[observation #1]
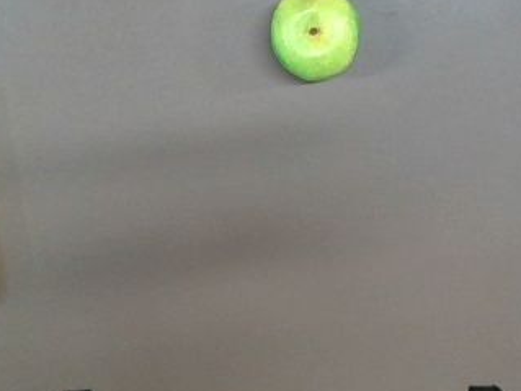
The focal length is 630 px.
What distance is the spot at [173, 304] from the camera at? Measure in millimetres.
679 mm
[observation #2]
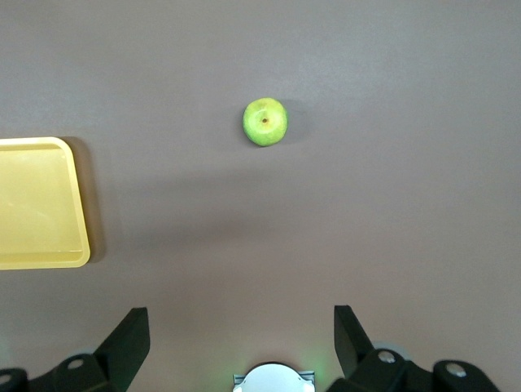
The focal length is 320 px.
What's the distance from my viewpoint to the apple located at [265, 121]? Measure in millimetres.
524 mm
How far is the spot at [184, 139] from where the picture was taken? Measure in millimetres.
600 mm
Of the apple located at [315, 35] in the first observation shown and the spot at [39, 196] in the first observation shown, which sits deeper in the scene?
The spot at [39, 196] in the first observation shown
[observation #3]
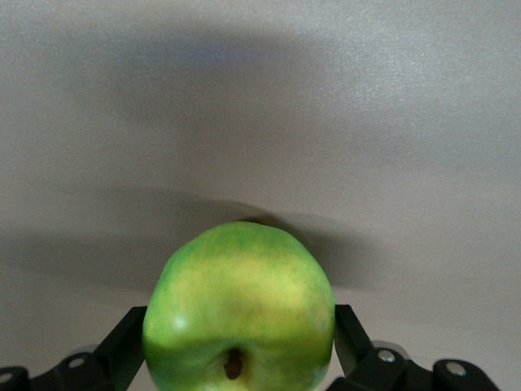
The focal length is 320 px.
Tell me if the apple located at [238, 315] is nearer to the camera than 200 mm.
Yes
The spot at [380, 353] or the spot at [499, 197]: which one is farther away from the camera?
The spot at [499, 197]
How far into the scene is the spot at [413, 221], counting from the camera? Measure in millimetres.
158 mm
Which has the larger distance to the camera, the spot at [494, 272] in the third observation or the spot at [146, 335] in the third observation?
The spot at [494, 272] in the third observation
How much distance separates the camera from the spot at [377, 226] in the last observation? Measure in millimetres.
160 mm
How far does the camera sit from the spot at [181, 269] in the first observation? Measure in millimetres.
667 mm
